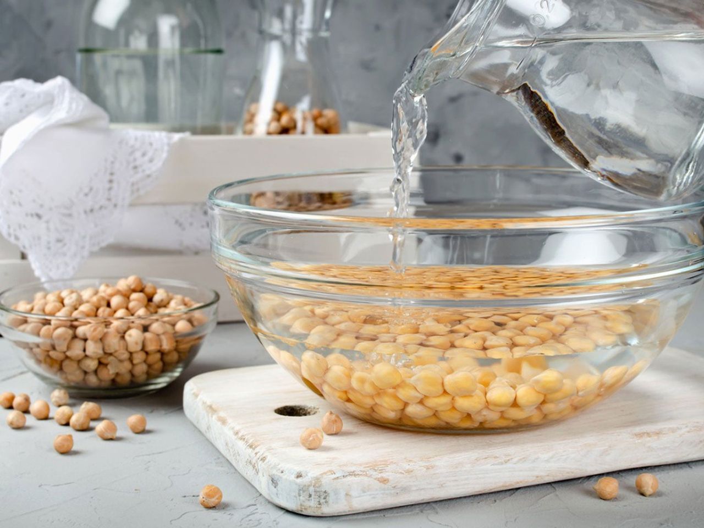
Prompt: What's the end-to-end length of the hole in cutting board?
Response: 0.02 meters.

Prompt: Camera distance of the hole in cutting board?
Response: 0.69 meters.

